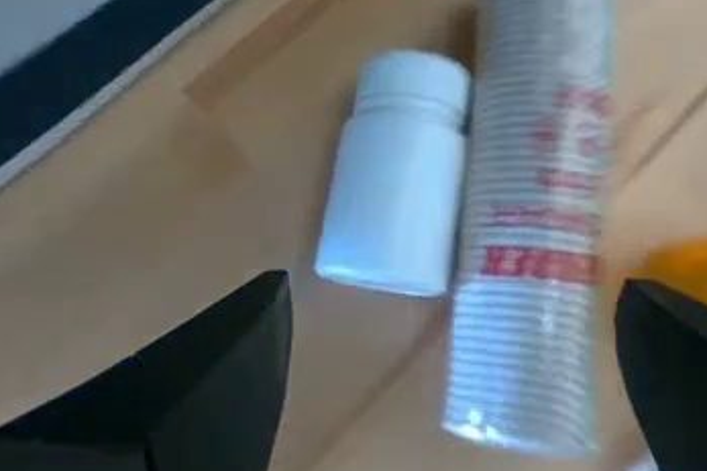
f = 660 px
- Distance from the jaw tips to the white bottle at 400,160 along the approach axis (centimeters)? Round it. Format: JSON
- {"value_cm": 9}
